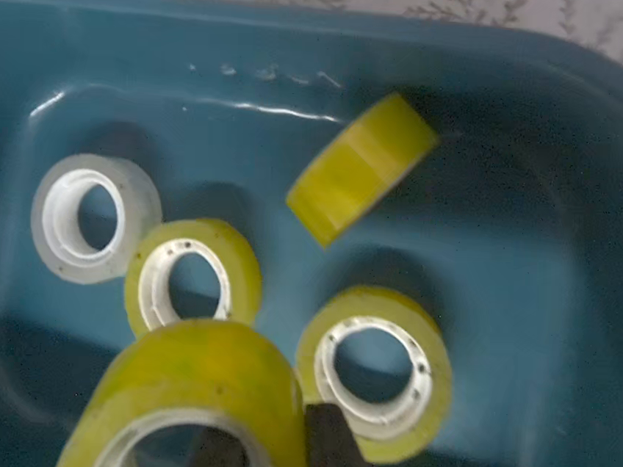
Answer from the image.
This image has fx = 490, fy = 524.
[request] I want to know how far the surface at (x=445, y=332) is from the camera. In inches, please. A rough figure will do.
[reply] 7 inches
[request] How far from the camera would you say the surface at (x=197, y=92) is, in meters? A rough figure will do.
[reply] 0.19 meters
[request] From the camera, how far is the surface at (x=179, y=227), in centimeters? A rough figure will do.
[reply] 18 centimeters
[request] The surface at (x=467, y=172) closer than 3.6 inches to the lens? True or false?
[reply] false
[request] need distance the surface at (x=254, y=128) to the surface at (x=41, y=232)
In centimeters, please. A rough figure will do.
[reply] 9 centimeters
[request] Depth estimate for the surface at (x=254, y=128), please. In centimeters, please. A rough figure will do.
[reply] 19 centimeters
